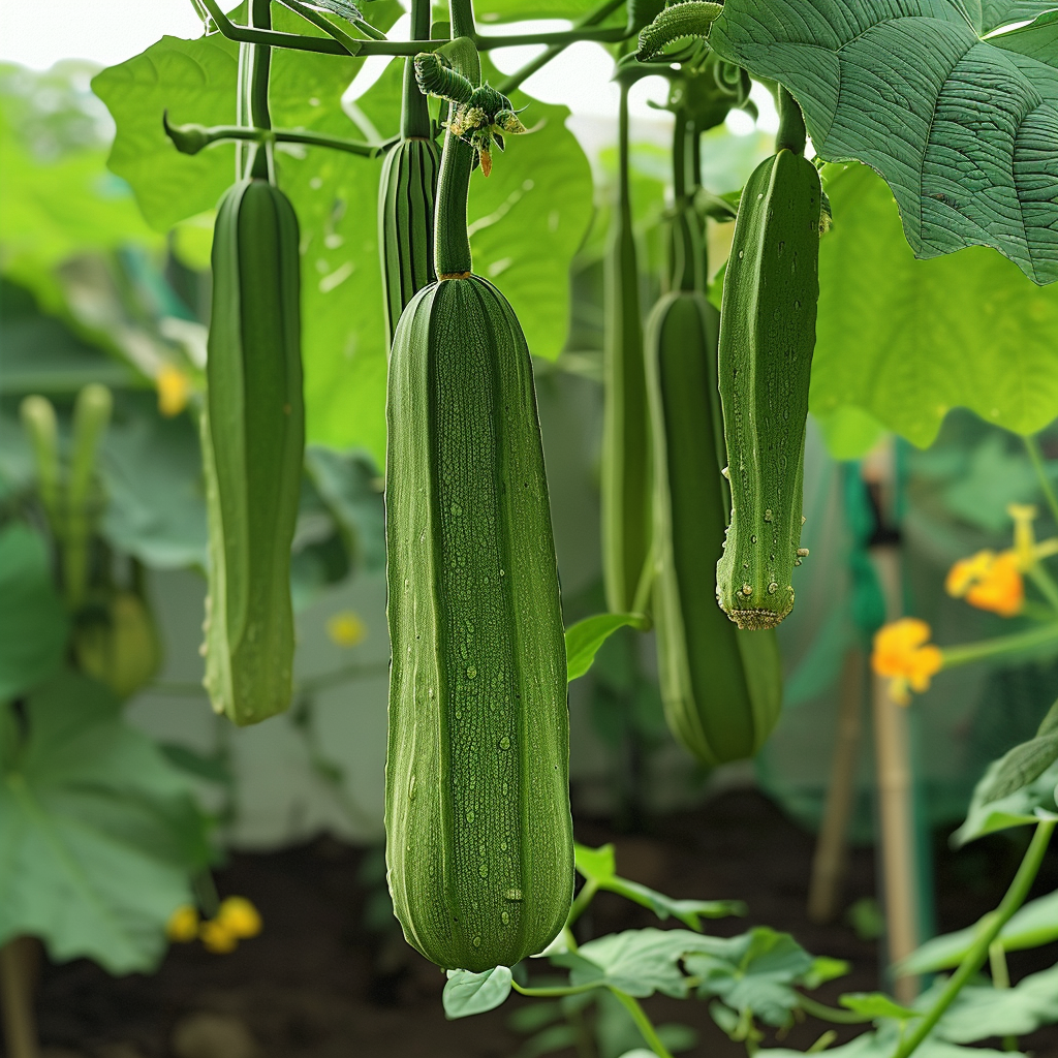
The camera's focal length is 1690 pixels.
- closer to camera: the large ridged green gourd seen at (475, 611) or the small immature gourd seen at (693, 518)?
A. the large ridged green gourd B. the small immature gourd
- A.
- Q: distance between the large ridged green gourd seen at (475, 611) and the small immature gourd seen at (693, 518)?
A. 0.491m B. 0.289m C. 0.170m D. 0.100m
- C.
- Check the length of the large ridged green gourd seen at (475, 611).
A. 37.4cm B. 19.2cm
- A.
